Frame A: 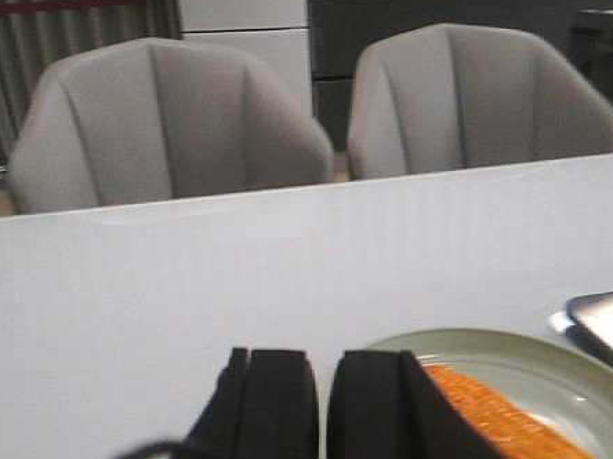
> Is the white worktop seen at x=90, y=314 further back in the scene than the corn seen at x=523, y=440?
Yes.
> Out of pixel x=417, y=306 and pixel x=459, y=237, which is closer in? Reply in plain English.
Pixel x=417, y=306, I think.
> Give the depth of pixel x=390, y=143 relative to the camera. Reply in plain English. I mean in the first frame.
Somewhere near 1173 mm.
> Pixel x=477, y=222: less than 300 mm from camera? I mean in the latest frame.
No.
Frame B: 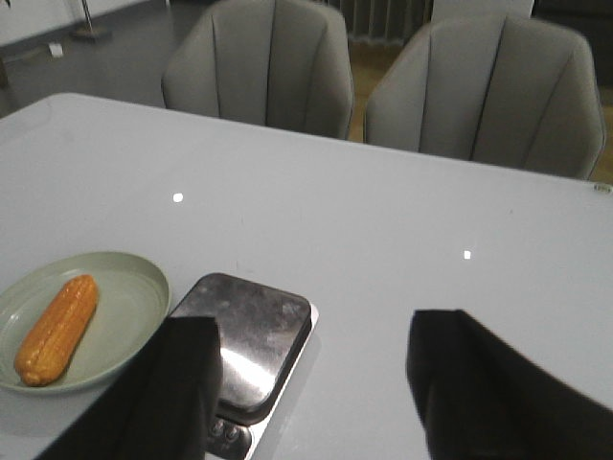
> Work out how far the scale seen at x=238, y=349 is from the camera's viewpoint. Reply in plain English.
456 mm, roughly.
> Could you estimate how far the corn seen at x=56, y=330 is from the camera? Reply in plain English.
It's about 466 mm away.
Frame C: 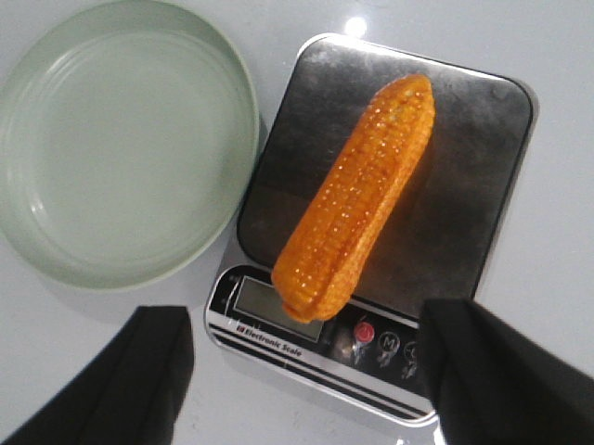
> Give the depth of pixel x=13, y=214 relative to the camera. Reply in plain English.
Roughly 315 mm.
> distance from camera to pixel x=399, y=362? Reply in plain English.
About 256 mm from the camera.
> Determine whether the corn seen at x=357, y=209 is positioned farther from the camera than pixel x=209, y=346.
No.
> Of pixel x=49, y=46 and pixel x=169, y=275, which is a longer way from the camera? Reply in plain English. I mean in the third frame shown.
Farther: pixel x=49, y=46
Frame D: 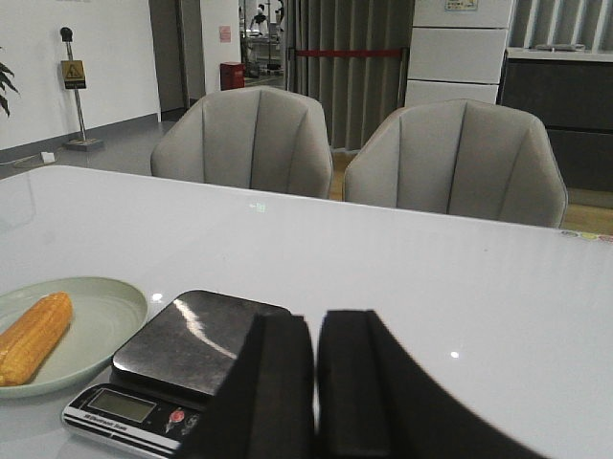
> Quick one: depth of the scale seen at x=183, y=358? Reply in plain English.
Approximately 432 mm.
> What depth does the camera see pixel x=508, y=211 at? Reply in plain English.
About 1054 mm from the camera.
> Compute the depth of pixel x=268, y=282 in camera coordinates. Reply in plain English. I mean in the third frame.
274 mm.
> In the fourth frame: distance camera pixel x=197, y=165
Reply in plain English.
Depth: 1285 mm.
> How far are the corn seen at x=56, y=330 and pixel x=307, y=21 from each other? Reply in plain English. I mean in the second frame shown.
It comes to 917 mm.
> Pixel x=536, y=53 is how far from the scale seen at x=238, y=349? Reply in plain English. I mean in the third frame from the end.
Roughly 897 mm.
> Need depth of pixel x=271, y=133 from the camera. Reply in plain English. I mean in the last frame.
It's roughly 1263 mm from the lens.
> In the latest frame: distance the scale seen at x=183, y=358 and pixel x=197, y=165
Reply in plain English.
Just about 913 mm.
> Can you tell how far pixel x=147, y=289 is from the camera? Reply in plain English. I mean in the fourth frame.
Pixel x=147, y=289 sits about 614 mm away.
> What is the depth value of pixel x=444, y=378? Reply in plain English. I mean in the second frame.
I'd say 94 mm.
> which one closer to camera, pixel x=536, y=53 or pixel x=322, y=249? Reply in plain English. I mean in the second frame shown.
Pixel x=322, y=249 is nearer the lens.
